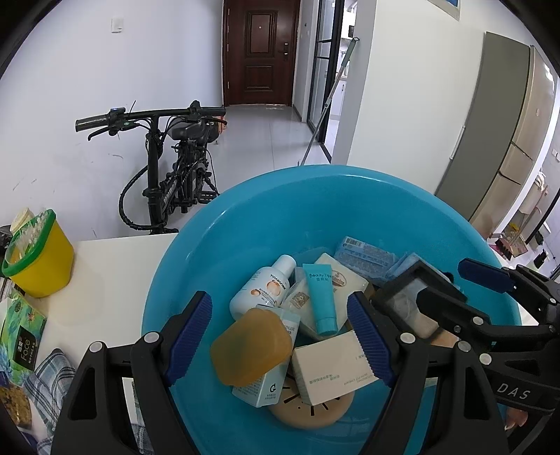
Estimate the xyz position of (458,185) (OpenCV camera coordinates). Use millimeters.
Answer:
(1429, -404, 1235)

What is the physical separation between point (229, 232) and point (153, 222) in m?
0.636

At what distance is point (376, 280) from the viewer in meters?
0.216

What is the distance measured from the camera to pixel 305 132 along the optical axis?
250.1cm

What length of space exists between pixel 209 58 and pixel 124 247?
293.5 centimetres

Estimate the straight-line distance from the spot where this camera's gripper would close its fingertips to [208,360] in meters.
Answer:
0.075

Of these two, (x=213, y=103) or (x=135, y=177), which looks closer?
(x=135, y=177)

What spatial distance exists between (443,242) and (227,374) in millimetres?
271

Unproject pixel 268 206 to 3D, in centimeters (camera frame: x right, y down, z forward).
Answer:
(-1.1, -3.0, 21.4)

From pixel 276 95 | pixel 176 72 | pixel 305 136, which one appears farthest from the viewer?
pixel 276 95

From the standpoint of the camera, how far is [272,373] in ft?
0.434

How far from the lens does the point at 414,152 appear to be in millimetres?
1269

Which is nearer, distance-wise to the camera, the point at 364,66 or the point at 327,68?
the point at 364,66

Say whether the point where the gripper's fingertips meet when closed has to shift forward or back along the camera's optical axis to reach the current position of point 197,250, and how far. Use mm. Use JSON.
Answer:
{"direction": "forward", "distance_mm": 23}

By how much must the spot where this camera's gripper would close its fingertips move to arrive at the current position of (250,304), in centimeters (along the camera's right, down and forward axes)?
(-2.4, 2.3, 4.4)

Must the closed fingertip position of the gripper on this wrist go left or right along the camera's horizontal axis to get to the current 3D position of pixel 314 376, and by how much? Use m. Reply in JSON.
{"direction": "right", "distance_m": 0.022}

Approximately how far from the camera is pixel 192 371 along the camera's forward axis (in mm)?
108

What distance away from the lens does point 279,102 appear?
10.897ft

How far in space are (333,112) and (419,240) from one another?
2.313 meters

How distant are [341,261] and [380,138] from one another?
133.2 cm

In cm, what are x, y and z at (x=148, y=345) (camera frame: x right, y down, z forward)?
(-4.9, 4.1, 6.2)

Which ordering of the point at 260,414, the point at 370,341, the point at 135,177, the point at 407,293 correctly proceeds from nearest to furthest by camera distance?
the point at 370,341
the point at 260,414
the point at 407,293
the point at 135,177

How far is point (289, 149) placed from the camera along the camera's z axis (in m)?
2.119

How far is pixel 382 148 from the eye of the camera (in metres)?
1.264

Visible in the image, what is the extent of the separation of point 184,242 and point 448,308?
0.626 ft

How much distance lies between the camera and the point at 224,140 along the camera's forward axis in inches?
87.66

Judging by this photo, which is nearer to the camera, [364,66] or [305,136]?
[364,66]
